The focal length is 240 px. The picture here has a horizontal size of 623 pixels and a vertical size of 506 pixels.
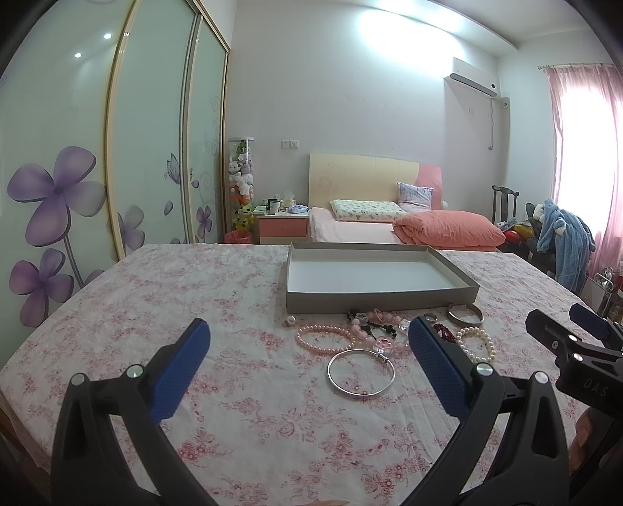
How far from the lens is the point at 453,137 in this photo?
220.3 cm

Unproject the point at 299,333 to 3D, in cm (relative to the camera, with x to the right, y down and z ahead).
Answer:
(-1.4, 10.0, 28.9)

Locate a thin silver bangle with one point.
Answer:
(361, 373)

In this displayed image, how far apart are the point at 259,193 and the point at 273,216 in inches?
16.41

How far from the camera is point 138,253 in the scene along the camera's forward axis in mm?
500

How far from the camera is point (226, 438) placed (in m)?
0.147

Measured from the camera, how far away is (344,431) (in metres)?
0.162

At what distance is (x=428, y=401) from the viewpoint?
0.602 feet

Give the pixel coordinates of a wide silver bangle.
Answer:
(465, 314)

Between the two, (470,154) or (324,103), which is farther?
(470,154)

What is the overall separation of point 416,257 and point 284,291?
321 mm

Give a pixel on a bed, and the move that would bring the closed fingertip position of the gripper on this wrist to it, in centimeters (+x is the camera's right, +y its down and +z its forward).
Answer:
(389, 230), offset (63.1, -22.3, 170.3)

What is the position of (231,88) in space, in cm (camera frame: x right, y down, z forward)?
(-81.0, -169.8, 192.5)

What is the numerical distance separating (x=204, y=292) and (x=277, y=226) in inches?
70.82

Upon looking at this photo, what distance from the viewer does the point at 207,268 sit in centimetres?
44.7

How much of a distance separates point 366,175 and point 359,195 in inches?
8.32

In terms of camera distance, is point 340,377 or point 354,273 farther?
point 354,273

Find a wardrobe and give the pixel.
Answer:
[77, 156]

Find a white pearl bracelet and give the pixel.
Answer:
(477,345)

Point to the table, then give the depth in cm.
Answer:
(233,428), 15.8 cm

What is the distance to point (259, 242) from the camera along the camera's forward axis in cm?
223.7

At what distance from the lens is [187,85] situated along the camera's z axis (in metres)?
1.172

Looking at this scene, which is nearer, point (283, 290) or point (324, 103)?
point (283, 290)
